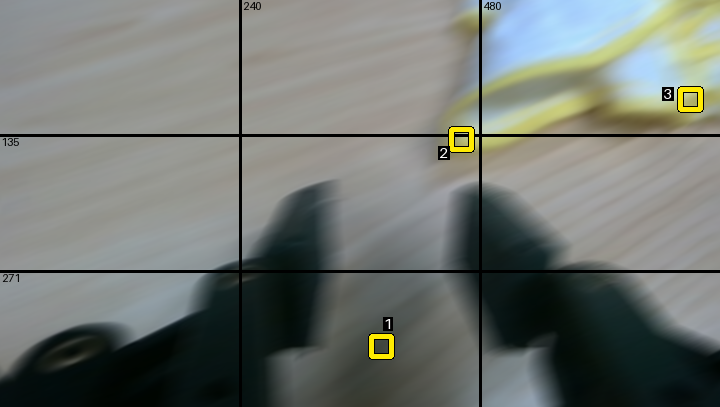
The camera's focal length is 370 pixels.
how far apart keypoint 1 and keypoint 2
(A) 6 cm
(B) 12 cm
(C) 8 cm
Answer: (C)
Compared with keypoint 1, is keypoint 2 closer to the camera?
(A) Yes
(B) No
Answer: (B)
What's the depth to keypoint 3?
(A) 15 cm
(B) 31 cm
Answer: (A)
